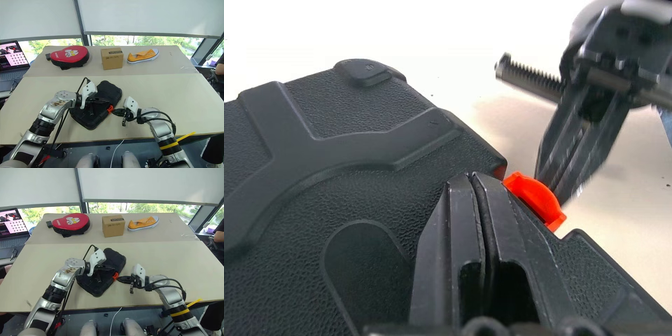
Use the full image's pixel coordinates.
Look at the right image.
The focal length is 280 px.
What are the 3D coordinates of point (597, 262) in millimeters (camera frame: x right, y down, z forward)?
(51, 32, 93)

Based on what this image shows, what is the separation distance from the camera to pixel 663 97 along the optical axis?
121 millimetres

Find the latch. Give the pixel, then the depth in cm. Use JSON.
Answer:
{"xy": [536, 202], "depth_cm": 10.5}

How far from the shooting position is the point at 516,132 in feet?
0.63

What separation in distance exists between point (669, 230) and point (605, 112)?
0.307ft

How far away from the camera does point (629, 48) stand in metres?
0.12

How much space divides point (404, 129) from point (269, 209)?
6.1 centimetres

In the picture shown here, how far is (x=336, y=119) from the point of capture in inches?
5.13

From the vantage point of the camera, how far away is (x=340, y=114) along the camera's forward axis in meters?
0.13

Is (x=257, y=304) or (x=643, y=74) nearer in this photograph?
(x=257, y=304)

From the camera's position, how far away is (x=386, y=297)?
80 millimetres

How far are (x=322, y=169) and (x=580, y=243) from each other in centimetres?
9.7

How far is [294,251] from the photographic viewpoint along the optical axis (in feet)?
0.28

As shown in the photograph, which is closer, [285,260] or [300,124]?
[285,260]

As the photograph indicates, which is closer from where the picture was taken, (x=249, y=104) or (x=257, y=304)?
(x=257, y=304)

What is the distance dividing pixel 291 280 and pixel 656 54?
0.16 meters

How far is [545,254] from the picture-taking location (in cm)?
6.2

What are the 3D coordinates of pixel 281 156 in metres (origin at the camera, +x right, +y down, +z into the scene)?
(-0.066, -0.005, 0.109)
